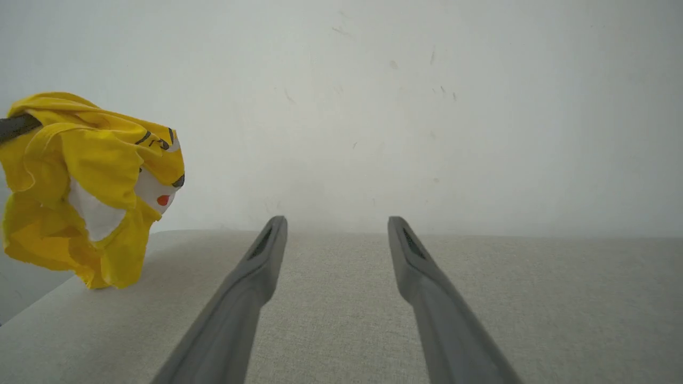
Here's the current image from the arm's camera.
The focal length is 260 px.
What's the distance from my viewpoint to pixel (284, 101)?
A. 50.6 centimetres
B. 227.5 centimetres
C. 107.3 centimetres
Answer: A
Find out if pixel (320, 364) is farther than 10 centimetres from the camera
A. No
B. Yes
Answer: B
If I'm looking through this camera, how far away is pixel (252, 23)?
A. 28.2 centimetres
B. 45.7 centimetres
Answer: B
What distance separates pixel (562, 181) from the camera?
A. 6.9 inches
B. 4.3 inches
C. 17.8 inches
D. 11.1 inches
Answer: C
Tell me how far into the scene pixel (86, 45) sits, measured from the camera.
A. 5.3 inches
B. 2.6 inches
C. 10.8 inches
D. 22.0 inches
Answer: D
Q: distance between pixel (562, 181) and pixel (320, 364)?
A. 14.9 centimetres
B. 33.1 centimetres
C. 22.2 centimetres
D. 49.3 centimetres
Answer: D
